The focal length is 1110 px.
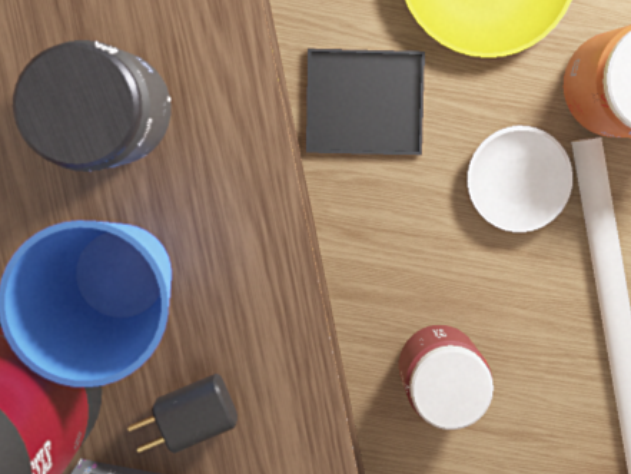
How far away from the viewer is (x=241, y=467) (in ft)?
2.067

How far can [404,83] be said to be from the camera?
91.0 cm

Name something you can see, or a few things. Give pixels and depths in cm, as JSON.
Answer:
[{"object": "jar", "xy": [445, 377], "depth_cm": 84.3}]

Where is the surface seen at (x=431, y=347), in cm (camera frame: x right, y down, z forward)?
(9.0, 8.6, 86.0)

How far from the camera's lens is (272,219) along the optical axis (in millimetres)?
615

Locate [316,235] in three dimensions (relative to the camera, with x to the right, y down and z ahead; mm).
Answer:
(1, -1, 923)

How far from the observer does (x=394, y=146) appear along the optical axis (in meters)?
0.916

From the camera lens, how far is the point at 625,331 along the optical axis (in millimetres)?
911

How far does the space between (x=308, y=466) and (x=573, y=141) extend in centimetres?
42.0

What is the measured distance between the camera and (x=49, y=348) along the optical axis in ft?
1.770

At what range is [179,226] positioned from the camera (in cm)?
61.6

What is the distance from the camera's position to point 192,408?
1.960ft
